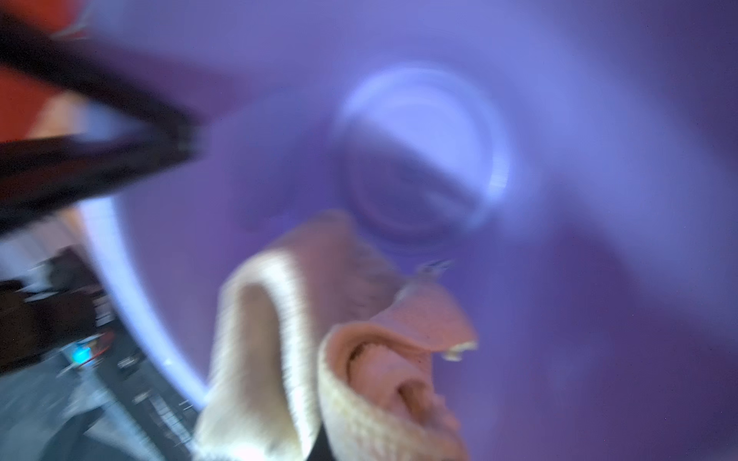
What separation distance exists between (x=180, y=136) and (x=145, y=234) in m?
0.051

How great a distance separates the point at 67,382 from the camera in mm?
344

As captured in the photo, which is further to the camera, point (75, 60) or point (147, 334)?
point (147, 334)

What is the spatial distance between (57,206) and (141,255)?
1.68 inches

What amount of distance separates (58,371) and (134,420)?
0.383ft

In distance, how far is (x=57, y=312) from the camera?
0.331 metres

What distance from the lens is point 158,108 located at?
0.078 m

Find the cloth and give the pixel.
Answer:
[280,339]

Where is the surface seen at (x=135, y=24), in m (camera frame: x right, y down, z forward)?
(-0.069, -0.058, 0.079)

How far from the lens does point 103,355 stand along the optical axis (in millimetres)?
344

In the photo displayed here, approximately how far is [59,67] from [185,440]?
438 millimetres

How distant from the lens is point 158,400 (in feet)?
1.137

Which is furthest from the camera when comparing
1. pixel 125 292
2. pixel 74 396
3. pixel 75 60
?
pixel 74 396

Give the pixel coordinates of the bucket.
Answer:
[558,279]

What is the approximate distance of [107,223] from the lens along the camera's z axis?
98 mm

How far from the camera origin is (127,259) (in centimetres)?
10.2

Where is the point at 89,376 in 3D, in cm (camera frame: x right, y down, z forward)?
(-36.0, 18.5, 34.0)

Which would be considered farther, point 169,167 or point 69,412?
point 69,412

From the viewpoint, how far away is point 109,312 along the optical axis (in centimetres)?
35.8
